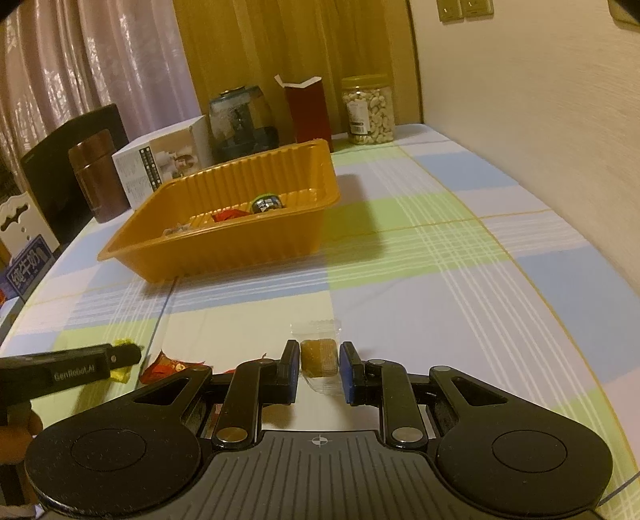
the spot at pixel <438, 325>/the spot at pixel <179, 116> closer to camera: spot at pixel <438, 325>
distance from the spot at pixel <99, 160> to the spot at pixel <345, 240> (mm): 560
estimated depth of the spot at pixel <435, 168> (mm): 418
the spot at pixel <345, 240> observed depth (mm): 312
